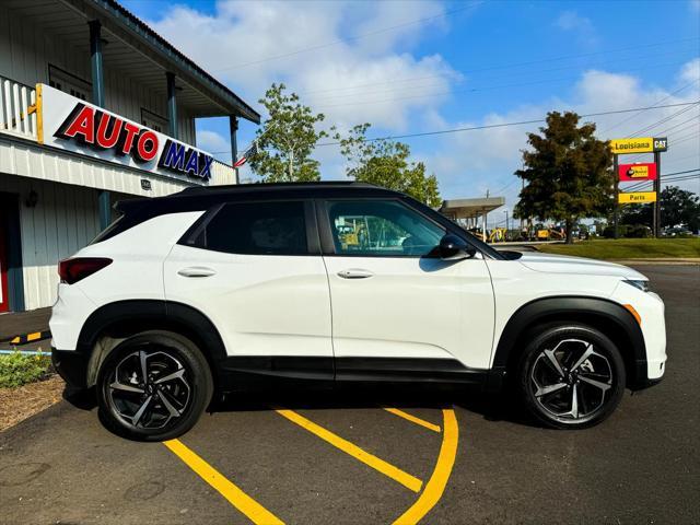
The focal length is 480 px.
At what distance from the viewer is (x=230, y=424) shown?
3893 millimetres

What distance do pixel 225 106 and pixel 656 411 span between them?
14.8m

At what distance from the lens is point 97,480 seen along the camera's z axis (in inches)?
121

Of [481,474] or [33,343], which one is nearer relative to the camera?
[481,474]

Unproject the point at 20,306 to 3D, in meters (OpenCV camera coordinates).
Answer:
(-6.76, 0.91, 9.90)

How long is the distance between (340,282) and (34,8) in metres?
9.69

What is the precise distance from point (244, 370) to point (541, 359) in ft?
7.17

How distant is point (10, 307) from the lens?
985 centimetres

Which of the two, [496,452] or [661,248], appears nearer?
[496,452]

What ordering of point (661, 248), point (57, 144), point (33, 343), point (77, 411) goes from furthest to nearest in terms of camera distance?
point (661, 248) → point (57, 144) → point (33, 343) → point (77, 411)

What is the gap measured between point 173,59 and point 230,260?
33.3ft

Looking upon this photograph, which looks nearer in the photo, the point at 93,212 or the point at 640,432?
the point at 640,432

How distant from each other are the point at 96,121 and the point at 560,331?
909cm

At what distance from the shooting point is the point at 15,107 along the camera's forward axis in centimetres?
783

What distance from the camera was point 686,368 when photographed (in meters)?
5.33

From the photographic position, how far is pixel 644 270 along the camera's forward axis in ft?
60.4

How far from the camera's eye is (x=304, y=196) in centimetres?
372

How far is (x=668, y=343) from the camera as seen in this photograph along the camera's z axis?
21.1 ft

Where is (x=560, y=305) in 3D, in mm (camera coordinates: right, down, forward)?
(1514, 311, 3469)

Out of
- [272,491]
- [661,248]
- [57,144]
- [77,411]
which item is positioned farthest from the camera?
[661,248]

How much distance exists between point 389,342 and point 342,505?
44.8 inches

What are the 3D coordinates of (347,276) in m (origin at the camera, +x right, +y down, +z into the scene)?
(-0.02, 0.10, 3.47)

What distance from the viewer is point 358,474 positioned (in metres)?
3.10
